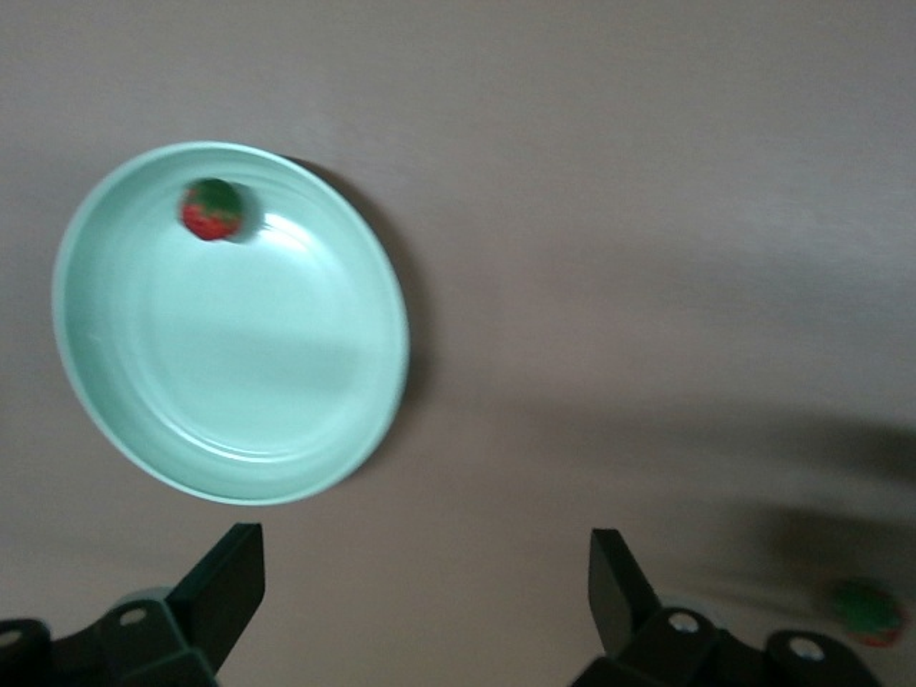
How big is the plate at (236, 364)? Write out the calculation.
Physical size ≈ 20.0 cm
Edge pixels: (63, 239), (396, 406)
Size in pixels = √((396 - 63)² + (406 - 239)²) = 373 px
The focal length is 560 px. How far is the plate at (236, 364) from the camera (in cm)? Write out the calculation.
Distance = focal length · physical size / size in pixels = 560 · 20.0 / 373 = 30.0 cm
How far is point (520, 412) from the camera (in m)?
0.313
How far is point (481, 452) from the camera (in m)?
0.321
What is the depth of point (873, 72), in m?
0.257
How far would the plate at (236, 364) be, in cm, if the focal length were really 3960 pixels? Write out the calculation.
Distance = focal length · physical size / size in pixels = 3960 · 20.0 / 373 = 212.3 cm
